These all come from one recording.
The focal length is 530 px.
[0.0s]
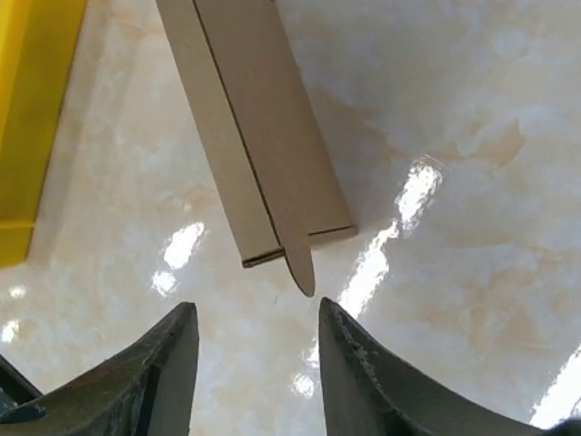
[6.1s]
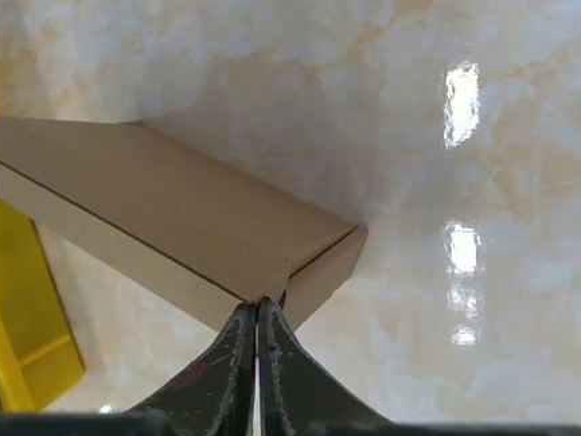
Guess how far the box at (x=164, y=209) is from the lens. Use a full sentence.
From the lens, the box at (x=164, y=209) is about 180 millimetres away.
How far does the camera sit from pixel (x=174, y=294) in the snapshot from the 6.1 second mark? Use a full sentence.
The distance from the camera to pixel (x=174, y=294) in the snapshot from the 6.1 second mark is 167 millimetres.
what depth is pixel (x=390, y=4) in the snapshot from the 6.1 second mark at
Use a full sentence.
Along the camera's viewing axis, pixel (x=390, y=4) in the snapshot from the 6.1 second mark is 201 millimetres out.
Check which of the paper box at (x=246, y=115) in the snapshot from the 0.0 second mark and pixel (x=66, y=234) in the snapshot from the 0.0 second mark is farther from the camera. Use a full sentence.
Ranking the paper box at (x=246, y=115) in the snapshot from the 0.0 second mark and pixel (x=66, y=234) in the snapshot from the 0.0 second mark by depth, the farther comes out as pixel (x=66, y=234) in the snapshot from the 0.0 second mark.
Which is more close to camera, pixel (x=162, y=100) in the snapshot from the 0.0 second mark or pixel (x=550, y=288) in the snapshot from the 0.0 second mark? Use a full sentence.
Looking at pixel (x=162, y=100) in the snapshot from the 0.0 second mark and pixel (x=550, y=288) in the snapshot from the 0.0 second mark, the camera sits closer to pixel (x=550, y=288) in the snapshot from the 0.0 second mark.
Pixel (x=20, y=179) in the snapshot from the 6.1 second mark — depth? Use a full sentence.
The camera is separated from pixel (x=20, y=179) in the snapshot from the 6.1 second mark by 179 millimetres.
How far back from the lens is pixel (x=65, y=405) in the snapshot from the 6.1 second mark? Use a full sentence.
The estimated depth of pixel (x=65, y=405) in the snapshot from the 6.1 second mark from the camera is 370 millimetres.
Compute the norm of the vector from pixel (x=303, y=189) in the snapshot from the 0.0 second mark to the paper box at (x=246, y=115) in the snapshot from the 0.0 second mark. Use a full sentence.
From pixel (x=303, y=189) in the snapshot from the 0.0 second mark to the paper box at (x=246, y=115) in the snapshot from the 0.0 second mark it is 42 millimetres.
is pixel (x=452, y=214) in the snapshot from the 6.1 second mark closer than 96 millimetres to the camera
No.
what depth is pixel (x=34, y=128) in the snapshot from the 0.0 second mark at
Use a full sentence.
The camera is separated from pixel (x=34, y=128) in the snapshot from the 0.0 second mark by 316 millimetres.
